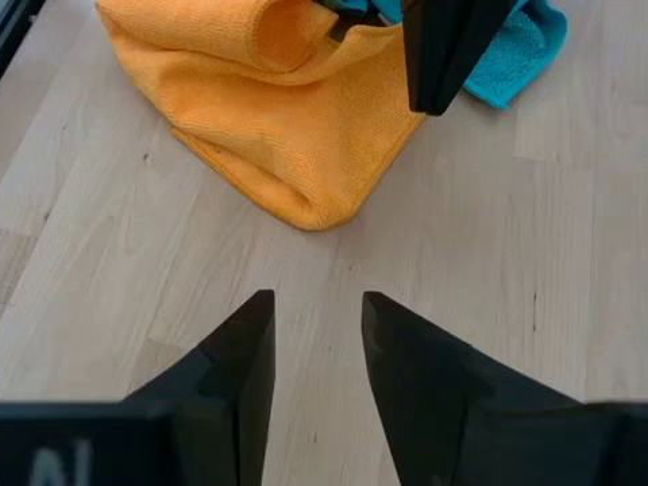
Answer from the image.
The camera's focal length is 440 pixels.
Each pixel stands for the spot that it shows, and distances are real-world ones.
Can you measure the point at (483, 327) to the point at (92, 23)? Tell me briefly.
Straight line: 358 millimetres.

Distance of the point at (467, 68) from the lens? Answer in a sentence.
That's 147 millimetres.

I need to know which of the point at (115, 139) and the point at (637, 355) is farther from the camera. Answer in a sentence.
It's the point at (115, 139).

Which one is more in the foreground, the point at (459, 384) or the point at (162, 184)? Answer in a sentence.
The point at (459, 384) is closest.

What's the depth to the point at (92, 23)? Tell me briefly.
331 millimetres.

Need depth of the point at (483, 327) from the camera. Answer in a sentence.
That's 245 millimetres.

